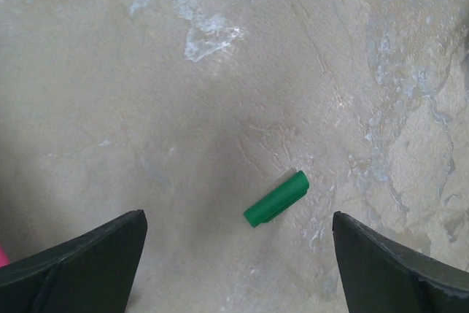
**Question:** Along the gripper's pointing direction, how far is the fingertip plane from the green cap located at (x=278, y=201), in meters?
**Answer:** 0.026m.

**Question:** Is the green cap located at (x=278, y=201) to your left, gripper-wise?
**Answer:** No.

